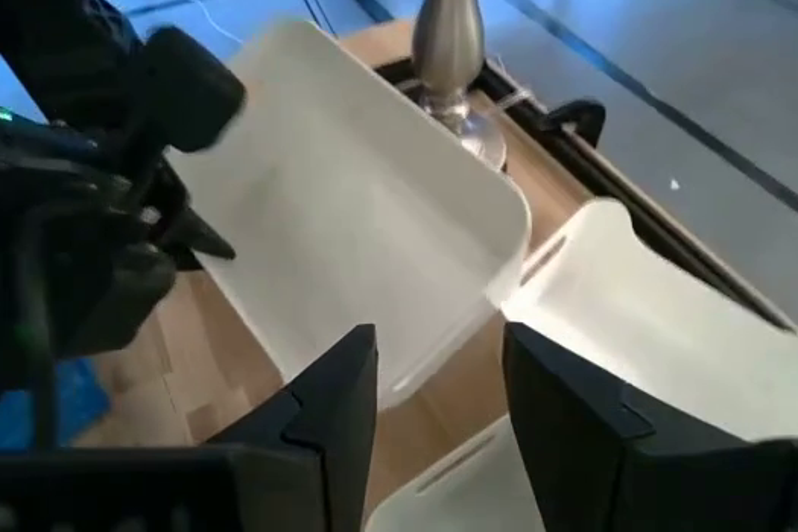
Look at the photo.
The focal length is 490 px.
[INFO] Euclidean distance to the white basket at <367, 166> from fingertips: 0.18 meters.
